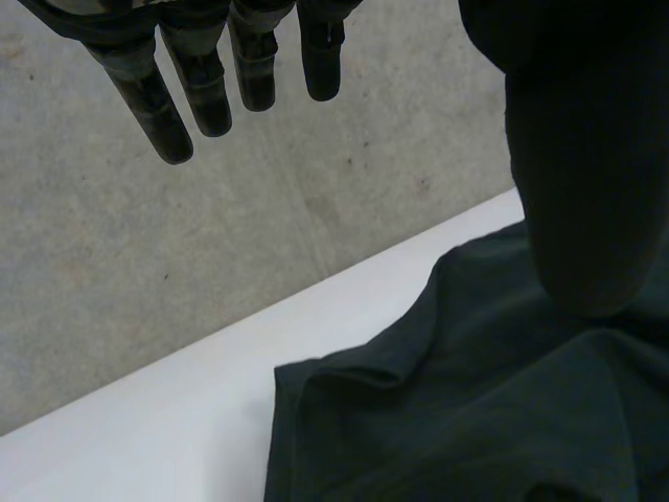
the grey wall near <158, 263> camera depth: 54.4 cm.
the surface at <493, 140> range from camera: 72.9 cm.
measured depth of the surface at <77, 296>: 51.3 cm.
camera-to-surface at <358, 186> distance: 64.0 cm.
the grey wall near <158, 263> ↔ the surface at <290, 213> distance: 19.3 cm.
